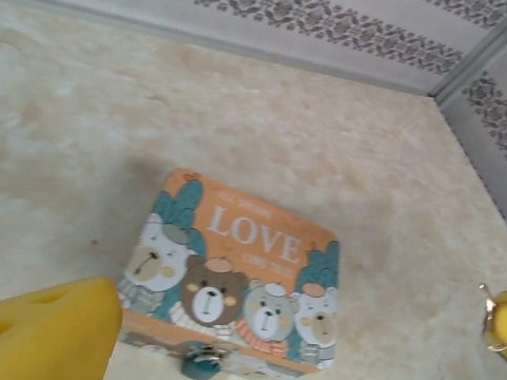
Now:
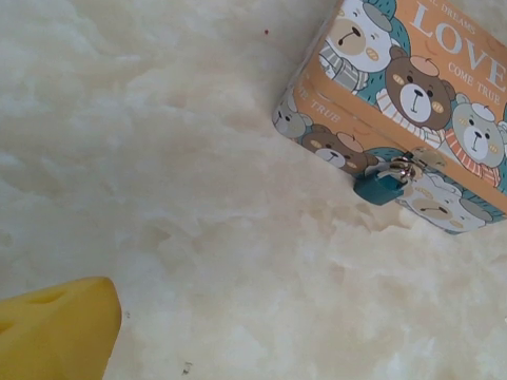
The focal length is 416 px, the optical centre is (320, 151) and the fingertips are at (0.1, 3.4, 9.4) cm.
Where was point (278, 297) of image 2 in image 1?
out of view
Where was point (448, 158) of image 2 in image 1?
[239, 345]
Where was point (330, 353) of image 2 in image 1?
out of view
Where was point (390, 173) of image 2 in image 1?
[202, 359]
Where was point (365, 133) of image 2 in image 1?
[172, 335]
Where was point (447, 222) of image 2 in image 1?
[269, 379]
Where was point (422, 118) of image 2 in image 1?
[213, 317]
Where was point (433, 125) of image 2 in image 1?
[224, 319]
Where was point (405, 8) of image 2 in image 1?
[202, 216]
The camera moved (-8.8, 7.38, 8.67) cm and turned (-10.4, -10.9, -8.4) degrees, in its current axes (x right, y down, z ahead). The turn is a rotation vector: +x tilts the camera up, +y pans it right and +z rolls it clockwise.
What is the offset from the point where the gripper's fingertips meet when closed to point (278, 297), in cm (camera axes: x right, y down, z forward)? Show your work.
Same point in image 1: out of view, so can't triangulate
Estimated depth: about 23.4 cm
Right of the camera = (x - centre x) * depth / focal length = (278 - 320) * 23.4 / 416 = -2.4 cm
Down from the camera = (y - centre y) * depth / focal length = (297 - 151) * 23.4 / 416 = 8.2 cm
Offset = (right, down, depth) - fingertips = (-2.4, 8.2, 23.4) - (0.1, 3.4, 9.4) = (-2.5, 4.8, 14.0) cm
Would closing now pinch that exact spot? no
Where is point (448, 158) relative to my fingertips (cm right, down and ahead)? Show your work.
Same point in image 1: (239, 345)
Lens distortion: small
Corrected for the turn = (239, 345) rotated by (10.4, 10.9, 8.4) degrees = (302, 249)
Shift in x = 302 - 448 = -146 px
Pixels from centre = 302 - 320 = -18 px
Depth = (focal length * move right - pixels from centre * move ahead) / shift = (416 * (-8.8) - (-18) * 8.67) / (-146) = (-3660.8 - (-156.06)) / (-146) = -3504.74 / (-146) = 24.0 cm
Right of the camera = (x - centre x) * depth / focal length = (448 - 320) * 24.0 / 416 = 7.4 cm
Down from the camera = (y - centre y) * depth / focal length = (158 - 151) * 24.0 / 416 = 0.4 cm
Offset = (right, down, depth) - fingertips = (7.4, 0.4, 24.0) - (0.1, 3.4, 9.4) = (7.3, -3.0, 14.6) cm
Would closing now pinch that exact spot? no
